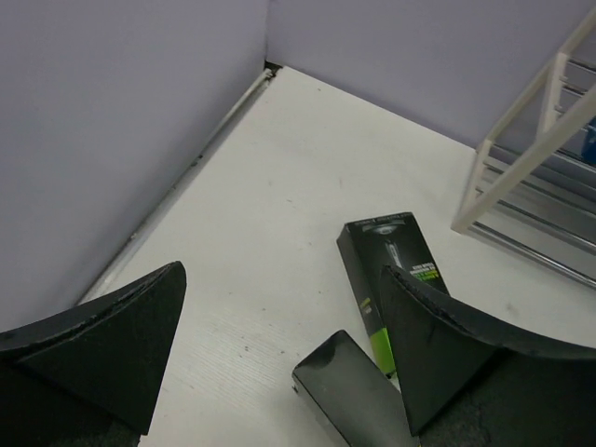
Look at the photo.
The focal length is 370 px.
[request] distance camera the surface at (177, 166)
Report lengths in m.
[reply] 0.563
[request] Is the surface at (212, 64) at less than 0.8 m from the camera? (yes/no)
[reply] Yes.
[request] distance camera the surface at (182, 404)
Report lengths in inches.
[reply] 15.6
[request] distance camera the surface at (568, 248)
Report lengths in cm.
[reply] 55.3
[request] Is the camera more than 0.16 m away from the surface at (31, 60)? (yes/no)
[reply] Yes.
